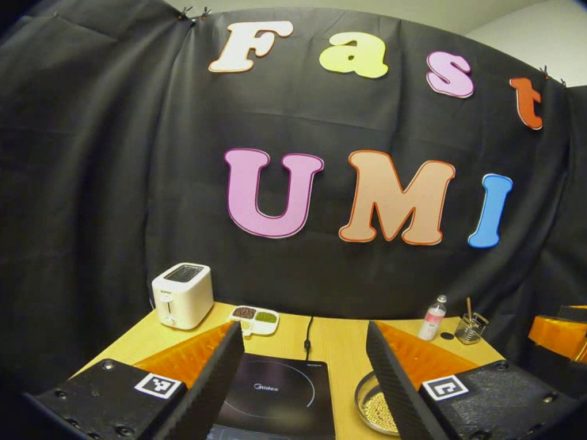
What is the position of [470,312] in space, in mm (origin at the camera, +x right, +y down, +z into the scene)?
(592, 364, 654)

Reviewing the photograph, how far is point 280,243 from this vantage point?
784 mm

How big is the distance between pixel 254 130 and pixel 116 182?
48.0 centimetres

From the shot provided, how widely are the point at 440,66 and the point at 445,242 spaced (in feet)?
2.311

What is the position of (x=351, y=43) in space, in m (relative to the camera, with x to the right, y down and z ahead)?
(0.194, -0.705, 0.672)

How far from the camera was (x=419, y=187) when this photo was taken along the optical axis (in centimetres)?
68.4

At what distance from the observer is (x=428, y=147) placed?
2.182ft

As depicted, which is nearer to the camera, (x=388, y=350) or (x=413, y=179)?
(x=388, y=350)

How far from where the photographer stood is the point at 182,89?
2.450 ft

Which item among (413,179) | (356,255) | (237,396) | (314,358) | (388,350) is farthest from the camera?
(356,255)

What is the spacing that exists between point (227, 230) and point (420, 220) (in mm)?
608

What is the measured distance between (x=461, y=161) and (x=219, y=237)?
832 mm

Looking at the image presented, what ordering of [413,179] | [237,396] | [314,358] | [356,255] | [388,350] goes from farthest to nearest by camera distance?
[356,255] > [413,179] > [314,358] > [237,396] > [388,350]

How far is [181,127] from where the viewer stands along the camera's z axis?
76.0 centimetres

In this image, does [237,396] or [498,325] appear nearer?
[237,396]

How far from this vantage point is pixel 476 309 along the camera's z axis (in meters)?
0.782

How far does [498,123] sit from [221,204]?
1004 millimetres

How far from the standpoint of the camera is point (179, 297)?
23.26 inches

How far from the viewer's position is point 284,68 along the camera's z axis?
70.2 cm

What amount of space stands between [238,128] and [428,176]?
2.003 ft

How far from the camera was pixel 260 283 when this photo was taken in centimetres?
83.6

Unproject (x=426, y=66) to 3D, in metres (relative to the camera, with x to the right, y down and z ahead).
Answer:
(0.446, -0.591, 0.624)

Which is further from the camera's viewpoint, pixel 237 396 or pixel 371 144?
pixel 371 144
